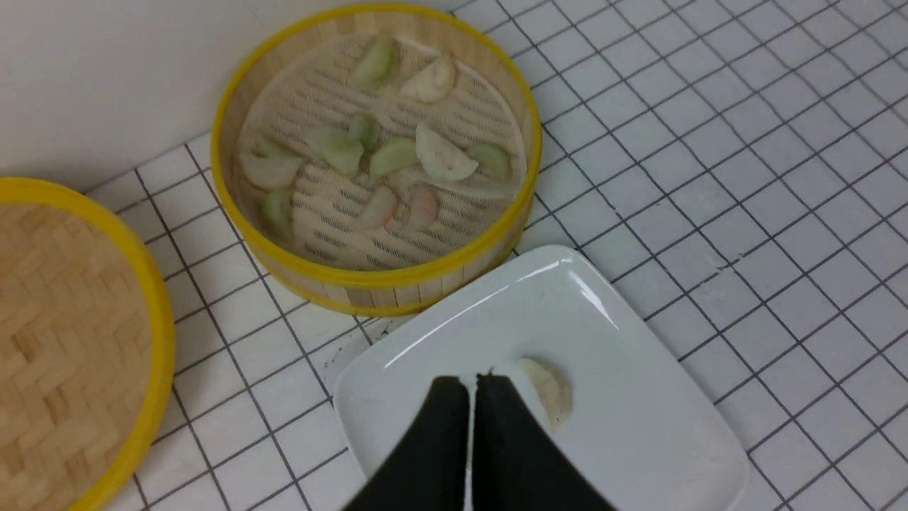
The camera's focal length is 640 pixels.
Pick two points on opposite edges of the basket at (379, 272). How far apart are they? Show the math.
True size ≈ 25.8 cm
Opposite edges: (243, 235), (518, 71)
Size in pixels = √((518 - 243)² + (235 - 71)²) = 320 px
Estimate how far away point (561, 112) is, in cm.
60.8
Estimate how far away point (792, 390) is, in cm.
49.6
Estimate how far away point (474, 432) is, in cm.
10.4
